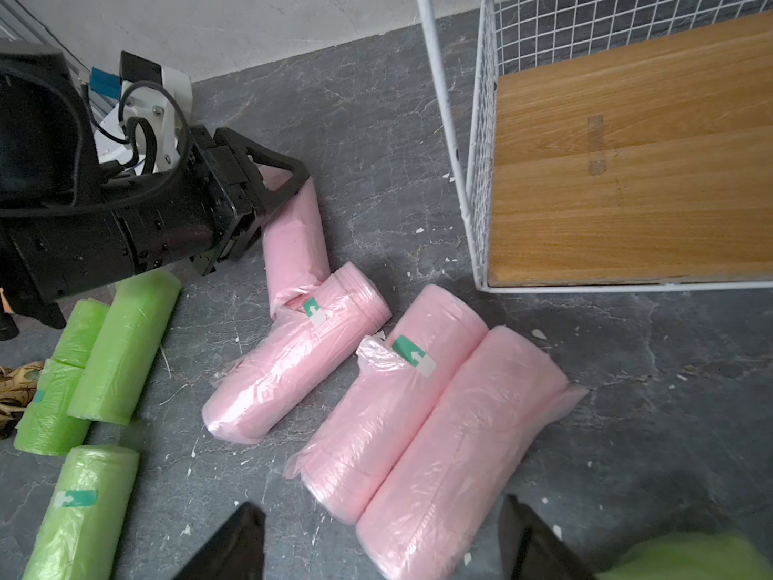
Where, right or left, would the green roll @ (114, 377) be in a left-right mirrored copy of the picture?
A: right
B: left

A: right

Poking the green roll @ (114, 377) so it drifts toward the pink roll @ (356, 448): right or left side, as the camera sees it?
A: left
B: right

A: left

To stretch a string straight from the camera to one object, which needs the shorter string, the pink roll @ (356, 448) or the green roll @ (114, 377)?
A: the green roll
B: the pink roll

B: the pink roll

